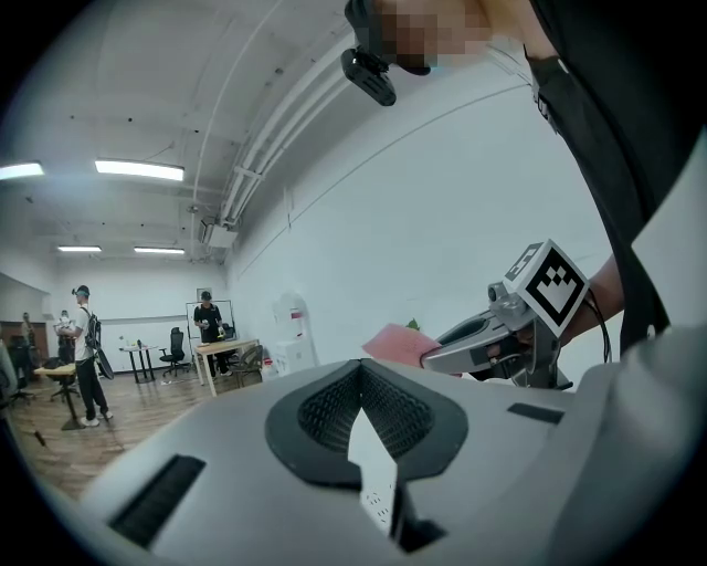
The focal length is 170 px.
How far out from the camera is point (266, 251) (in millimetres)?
2338

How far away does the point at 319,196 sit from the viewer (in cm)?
155.9

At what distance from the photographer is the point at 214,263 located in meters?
4.37

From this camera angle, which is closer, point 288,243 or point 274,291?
point 288,243

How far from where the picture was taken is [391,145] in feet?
3.48

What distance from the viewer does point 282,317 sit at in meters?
1.55

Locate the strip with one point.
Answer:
(377, 488)

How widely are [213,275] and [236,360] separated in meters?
2.88

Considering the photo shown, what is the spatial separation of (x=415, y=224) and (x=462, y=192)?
0.33 metres

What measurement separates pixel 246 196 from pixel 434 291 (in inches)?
102.71

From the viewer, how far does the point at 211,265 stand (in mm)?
4277

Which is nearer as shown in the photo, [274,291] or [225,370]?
[274,291]

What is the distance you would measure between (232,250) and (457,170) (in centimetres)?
502.9

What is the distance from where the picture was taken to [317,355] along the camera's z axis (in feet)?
5.19

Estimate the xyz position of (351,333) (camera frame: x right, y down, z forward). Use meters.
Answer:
(-0.037, 0.416, 1.298)

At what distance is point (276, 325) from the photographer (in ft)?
5.11

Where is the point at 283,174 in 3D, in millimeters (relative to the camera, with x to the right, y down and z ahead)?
(-1085, -1592, 2125)

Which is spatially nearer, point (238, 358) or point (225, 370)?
point (225, 370)
